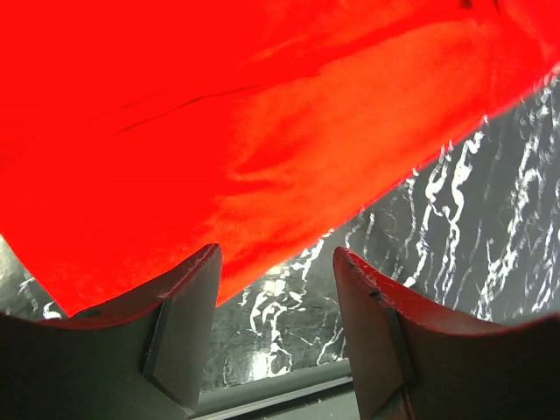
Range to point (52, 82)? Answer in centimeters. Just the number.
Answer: 17.5
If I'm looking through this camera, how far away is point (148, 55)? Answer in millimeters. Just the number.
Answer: 193
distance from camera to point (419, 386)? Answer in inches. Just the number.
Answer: 2.5
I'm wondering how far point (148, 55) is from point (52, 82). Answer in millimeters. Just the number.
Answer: 52
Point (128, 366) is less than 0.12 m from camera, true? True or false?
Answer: true
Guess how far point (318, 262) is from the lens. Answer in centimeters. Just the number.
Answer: 29.4
